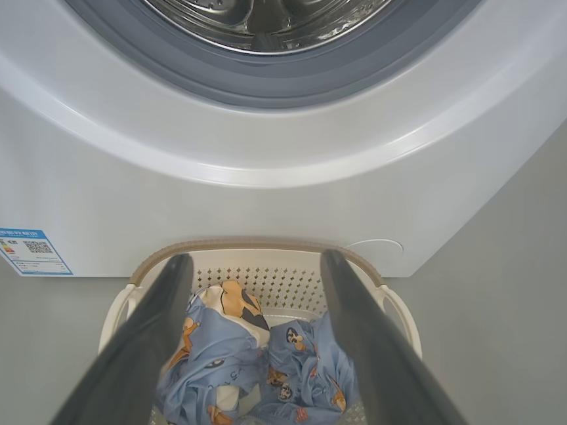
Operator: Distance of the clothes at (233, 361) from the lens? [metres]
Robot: The depth is 0.339m.
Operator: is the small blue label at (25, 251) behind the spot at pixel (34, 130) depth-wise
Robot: yep
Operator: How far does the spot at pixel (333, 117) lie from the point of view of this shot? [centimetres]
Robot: 29.3cm, roughly.
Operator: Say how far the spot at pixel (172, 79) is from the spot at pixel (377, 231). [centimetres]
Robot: Roughly 30.2cm in a straight line.
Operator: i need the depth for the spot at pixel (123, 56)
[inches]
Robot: That's 8.8in.
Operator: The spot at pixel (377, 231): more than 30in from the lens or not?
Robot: nope
